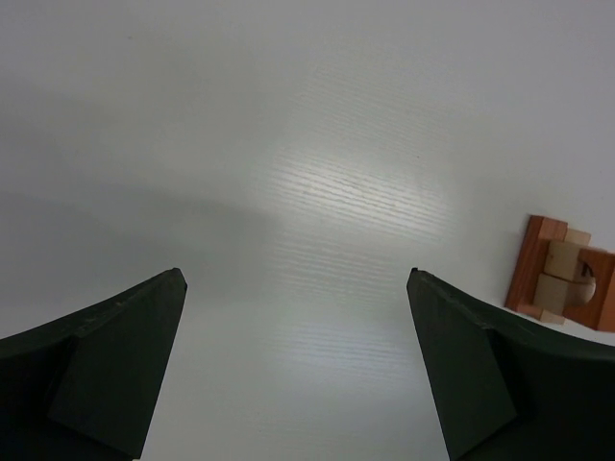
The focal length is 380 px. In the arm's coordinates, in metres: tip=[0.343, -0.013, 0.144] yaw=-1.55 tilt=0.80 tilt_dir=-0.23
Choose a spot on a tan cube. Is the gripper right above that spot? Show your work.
Tan cube: at (555, 293)
Where the gripper would land: (255, 238)
Error right in the image ≈ 0.249 m
Error up in the image ≈ -0.053 m
Image right, in the arm's axes = (cos(yaw), sin(yaw)) = (cos(-1.55), sin(-1.55)) = (0.021, -1.000)
Image up, in the arm's axes = (-sin(yaw), cos(yaw)) = (1.000, 0.021)
Move = error right × image right + error up × image up = 0.249 × (0.021, -1.000) + (-0.053) × (1.000, 0.021) = (-0.048, -0.250) m
New position = tip + move = (0.343, -0.013) + (-0.048, -0.250) = (0.295, -0.263) m
Length of the move = √((-0.048)² + (-0.250)²) = 0.255 m
Lined up (within 0.02 m)? 0.255 ≥ 0.02, so no
